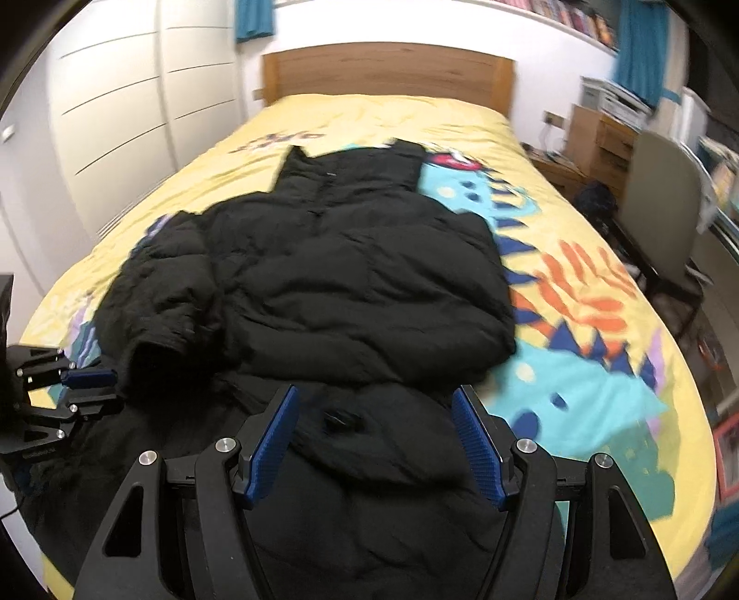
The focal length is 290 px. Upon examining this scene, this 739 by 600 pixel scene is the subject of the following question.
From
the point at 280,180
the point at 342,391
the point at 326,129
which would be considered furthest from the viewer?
the point at 326,129

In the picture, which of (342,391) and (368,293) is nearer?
(342,391)

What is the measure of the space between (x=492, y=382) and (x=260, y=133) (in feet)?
4.389

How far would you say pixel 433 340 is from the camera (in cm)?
21.0

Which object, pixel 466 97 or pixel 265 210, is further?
pixel 466 97

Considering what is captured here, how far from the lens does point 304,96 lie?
1235 millimetres

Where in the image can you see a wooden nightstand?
(596, 139)

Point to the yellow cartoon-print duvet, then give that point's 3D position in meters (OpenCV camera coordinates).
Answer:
[370, 116], at (-0.029, -0.935, 1.110)

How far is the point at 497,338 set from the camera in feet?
0.708

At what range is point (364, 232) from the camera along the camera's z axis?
269 mm

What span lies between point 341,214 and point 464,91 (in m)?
1.519

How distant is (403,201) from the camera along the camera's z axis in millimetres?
362

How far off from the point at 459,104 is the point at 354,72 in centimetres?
63.8

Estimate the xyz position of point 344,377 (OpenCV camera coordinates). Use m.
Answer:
(-0.023, 0.045, 0.203)

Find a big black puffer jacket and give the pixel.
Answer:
[351, 286]

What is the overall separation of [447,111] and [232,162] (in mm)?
1014

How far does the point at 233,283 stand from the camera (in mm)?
272

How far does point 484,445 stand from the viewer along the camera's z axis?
7.6 cm

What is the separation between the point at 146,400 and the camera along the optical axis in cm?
17.6

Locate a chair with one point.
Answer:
[661,185]

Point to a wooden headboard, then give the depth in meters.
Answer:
[388,74], 1.199 meters

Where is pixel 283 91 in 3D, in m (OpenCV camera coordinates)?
(-0.579, -1.389, 1.305)
